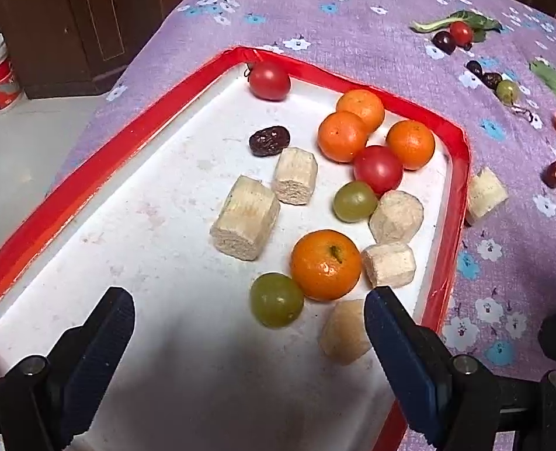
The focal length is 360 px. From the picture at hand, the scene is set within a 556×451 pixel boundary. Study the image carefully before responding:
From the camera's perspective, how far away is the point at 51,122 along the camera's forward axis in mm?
1299

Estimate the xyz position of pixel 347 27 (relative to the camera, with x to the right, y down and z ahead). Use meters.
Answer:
(0.084, -0.225, 0.364)

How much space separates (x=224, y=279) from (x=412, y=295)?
0.104 metres

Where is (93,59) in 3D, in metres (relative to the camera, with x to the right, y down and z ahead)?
(-0.774, -0.695, 1.254)

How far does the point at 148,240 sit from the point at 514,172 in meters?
0.291

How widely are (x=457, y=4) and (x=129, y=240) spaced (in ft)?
1.992

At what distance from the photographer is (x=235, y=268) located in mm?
189

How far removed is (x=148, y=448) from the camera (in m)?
0.133

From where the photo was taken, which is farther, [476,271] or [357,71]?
[357,71]

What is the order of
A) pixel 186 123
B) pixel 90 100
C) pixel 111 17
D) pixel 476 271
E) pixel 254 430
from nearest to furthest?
pixel 254 430 → pixel 476 271 → pixel 186 123 → pixel 111 17 → pixel 90 100

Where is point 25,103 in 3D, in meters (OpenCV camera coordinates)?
(-1.227, -0.578, 1.364)

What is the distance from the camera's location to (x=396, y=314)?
0.318 ft

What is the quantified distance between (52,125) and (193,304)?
152.3 centimetres

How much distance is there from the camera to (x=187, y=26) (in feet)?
1.095

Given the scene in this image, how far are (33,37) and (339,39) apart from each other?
1.449 metres

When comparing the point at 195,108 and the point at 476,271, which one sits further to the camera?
the point at 195,108

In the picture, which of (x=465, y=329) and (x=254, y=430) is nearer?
(x=254, y=430)

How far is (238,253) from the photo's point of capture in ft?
0.612

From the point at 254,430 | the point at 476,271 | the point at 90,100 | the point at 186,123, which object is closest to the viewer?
the point at 254,430

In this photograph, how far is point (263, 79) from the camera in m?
0.257

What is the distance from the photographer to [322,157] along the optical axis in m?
0.240

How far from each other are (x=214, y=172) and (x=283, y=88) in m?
0.093

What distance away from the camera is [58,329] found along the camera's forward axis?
0.511 feet
